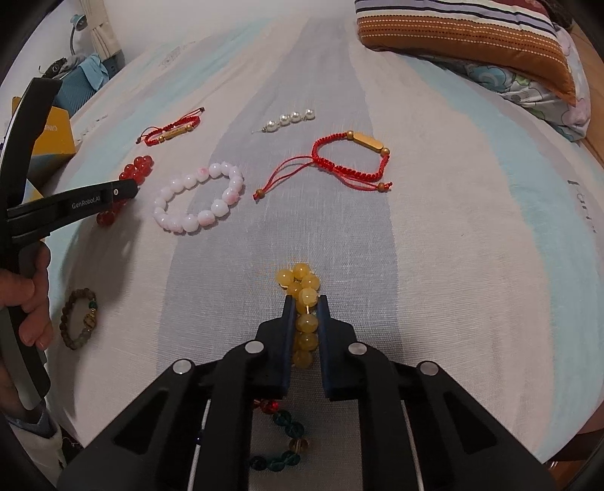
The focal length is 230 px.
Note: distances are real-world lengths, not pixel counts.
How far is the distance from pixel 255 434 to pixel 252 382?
0.226ft

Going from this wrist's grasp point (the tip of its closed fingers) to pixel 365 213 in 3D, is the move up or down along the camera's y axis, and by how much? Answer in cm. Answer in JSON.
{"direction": "up", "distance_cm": 5.9}

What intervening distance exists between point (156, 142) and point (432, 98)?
0.39m

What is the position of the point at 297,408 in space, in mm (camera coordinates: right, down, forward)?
(-6, 84, 99)

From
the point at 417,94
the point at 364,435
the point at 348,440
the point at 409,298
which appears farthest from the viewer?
the point at 417,94

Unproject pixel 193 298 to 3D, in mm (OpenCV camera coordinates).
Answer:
(-70, 32, 127)

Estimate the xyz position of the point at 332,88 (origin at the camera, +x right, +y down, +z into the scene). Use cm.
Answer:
(3.4, -22.2, 27.2)

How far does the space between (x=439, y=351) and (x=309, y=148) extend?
18.1 cm

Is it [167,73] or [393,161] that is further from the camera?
[167,73]

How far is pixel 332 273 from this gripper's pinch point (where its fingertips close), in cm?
2.5

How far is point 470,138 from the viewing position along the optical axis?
20.6 cm

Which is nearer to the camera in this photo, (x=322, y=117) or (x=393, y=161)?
(x=393, y=161)

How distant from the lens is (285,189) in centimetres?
16.5

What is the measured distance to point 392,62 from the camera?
0.38 metres

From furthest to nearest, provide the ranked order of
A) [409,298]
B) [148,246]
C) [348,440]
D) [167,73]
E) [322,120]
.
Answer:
[167,73], [322,120], [148,246], [409,298], [348,440]

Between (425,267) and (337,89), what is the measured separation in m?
0.27

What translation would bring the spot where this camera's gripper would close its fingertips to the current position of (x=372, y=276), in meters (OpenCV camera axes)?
(0.036, -0.019, 0.002)

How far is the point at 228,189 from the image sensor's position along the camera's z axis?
0.513ft

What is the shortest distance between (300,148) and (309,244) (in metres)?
0.10

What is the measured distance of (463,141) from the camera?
0.20 metres

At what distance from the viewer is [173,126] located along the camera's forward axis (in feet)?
0.76

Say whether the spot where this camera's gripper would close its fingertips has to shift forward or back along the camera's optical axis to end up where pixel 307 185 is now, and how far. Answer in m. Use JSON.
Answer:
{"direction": "forward", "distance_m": 0.037}

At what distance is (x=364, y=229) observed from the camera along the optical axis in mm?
147

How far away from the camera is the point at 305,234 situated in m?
0.15

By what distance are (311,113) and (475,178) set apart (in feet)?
0.57

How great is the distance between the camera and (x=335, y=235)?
145mm

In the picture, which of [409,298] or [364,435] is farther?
[409,298]
